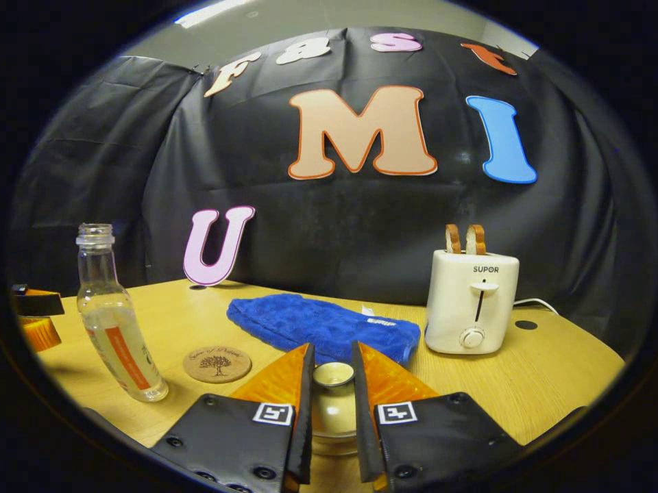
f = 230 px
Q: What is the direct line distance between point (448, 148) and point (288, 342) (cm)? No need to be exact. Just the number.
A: 59
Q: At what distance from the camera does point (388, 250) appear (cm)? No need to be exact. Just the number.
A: 54
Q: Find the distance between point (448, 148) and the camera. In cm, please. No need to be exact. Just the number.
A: 44
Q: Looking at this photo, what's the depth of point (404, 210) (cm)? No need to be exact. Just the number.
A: 51
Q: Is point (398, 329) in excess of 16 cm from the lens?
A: Yes
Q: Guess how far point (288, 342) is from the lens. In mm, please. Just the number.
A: 293
